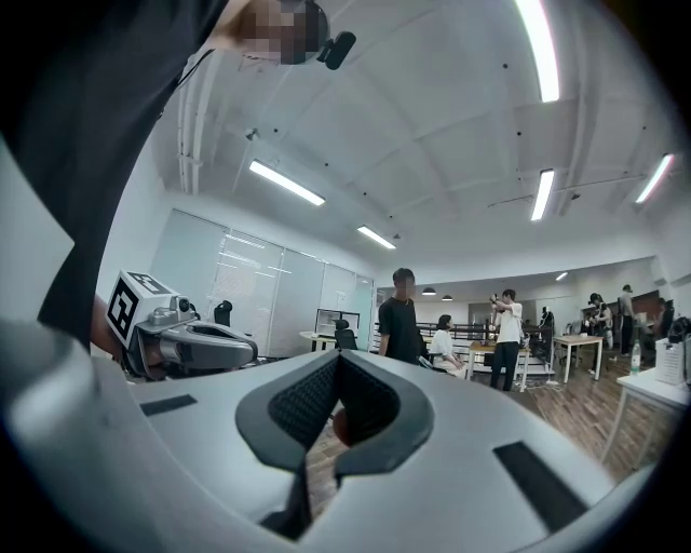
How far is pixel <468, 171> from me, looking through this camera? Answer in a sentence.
I'd say 233 cm.

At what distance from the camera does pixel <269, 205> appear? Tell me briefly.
Looks like 315 cm.

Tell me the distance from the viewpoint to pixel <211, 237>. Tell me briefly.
237 cm.

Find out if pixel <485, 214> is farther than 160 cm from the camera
Yep.

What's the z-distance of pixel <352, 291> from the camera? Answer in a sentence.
I'd say 467 cm.

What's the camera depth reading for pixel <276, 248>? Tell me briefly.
Depth: 325 cm.

